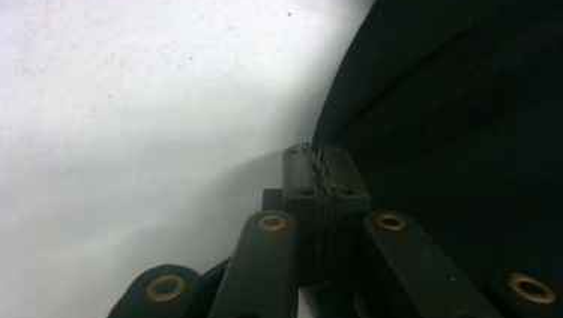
**Question:** depth from camera for the black fabric at pixel x=475, y=131
Measure in millimetres.
**Answer:** roughly 128 mm

**Question:** Say the depth of pixel x=389, y=215. Measure in millimetres.
**Answer:** roughly 78 mm

**Question:** Quick check: how far is pixel x=150, y=240 from the black fabric at pixel x=475, y=131, in millimetres?
**Answer:** roughly 126 mm

**Question:** Say how far pixel x=287, y=174 is from pixel x=243, y=209. Measure in millimetres.
**Answer:** roughly 32 mm

**Question:** Determine whether pixel x=422, y=165 is positioned farther from the camera than pixel x=95, y=269. (yes/no)
**Answer:** yes

**Question:** Now find how far pixel x=389, y=215 is from pixel x=422, y=165. Measure in millimetres.
**Answer:** roughly 50 mm

**Question:** I'd like to know the distance between pixel x=95, y=269 and pixel x=255, y=80. Measure in millimetres.
**Answer:** roughly 86 mm

